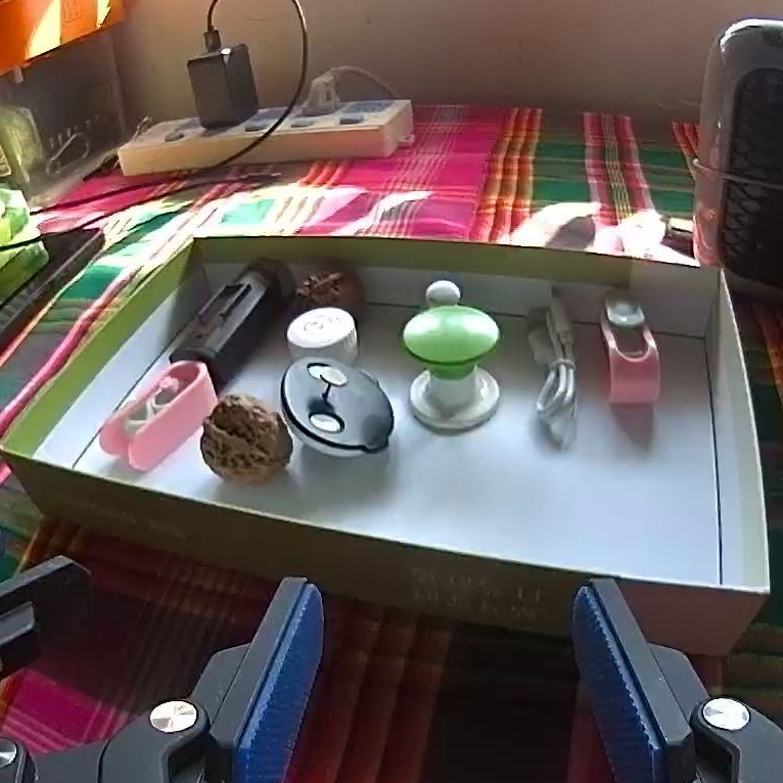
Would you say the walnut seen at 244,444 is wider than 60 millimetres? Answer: no
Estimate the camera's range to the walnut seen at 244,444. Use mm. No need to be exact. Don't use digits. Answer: one hundred ninety-three millimetres
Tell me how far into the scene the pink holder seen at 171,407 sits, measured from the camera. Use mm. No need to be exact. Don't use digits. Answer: two hundred sixteen millimetres
